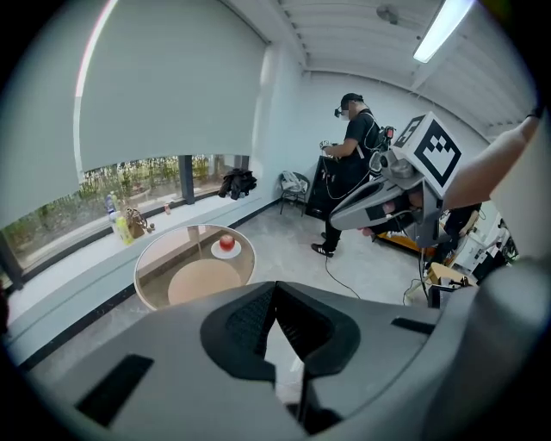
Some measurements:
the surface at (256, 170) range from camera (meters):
1.78
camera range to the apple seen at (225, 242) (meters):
0.62
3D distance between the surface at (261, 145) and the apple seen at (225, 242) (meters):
1.52
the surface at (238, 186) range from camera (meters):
1.51
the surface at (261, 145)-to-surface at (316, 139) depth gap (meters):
0.53
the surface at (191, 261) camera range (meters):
0.59
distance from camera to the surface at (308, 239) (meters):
1.66
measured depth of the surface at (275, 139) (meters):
1.73
